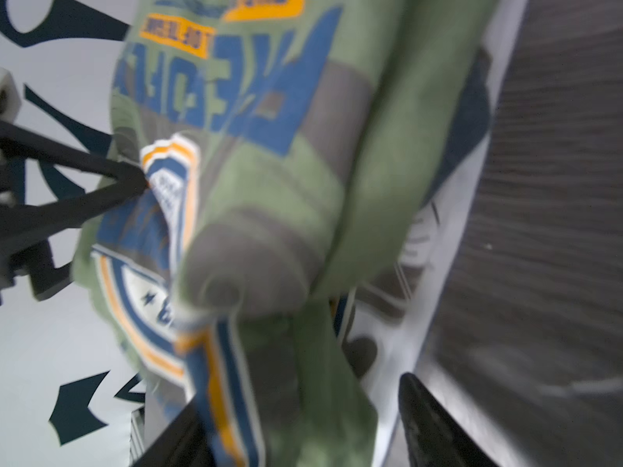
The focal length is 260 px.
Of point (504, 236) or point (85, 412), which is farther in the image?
point (85, 412)

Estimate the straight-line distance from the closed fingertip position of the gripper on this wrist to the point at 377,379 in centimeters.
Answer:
4.5

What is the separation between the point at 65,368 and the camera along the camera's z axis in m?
0.414

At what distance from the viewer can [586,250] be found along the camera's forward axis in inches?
2.86

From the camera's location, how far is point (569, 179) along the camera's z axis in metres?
0.075

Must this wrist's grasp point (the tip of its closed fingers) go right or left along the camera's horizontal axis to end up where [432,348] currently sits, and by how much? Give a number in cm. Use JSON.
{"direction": "right", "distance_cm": 4.8}

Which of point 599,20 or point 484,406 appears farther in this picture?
point 484,406

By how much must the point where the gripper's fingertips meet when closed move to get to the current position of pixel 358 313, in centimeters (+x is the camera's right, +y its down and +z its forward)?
(2.2, -1.3, 3.7)

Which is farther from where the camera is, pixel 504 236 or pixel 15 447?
pixel 15 447

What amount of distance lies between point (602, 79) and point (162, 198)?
0.579ft

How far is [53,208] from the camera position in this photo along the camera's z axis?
13.2cm

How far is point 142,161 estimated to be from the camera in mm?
164

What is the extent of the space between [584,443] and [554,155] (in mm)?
80

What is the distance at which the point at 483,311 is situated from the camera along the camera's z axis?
0.092 meters

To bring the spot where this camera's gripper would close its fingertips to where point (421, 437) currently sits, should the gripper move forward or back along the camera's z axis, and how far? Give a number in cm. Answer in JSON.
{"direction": "back", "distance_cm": 1.9}

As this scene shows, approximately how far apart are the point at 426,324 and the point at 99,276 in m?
0.206

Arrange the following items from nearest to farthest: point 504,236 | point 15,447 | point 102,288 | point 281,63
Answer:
1. point 281,63
2. point 504,236
3. point 102,288
4. point 15,447

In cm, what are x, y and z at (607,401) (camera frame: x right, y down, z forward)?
(8.3, 4.4, 7.1)

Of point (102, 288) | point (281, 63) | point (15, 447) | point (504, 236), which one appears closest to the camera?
point (281, 63)

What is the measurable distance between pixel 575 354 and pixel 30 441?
2.212ft

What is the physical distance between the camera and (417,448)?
78mm

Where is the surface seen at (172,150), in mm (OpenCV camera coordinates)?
(-66, -37, 126)

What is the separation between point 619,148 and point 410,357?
0.306 feet

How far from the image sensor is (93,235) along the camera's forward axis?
17.8cm

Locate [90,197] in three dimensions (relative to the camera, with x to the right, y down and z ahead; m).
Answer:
(-0.117, -0.018, 0.142)

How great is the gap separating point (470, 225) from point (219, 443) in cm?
10.2

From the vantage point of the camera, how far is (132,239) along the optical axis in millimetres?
164
